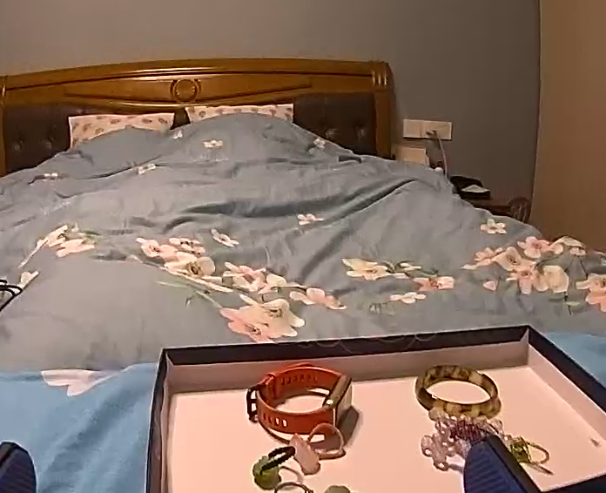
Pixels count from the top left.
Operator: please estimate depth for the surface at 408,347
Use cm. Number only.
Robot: 40
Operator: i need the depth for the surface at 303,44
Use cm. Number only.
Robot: 232
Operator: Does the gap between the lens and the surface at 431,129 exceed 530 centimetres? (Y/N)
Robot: N.
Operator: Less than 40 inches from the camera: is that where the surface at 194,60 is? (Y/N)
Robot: N.
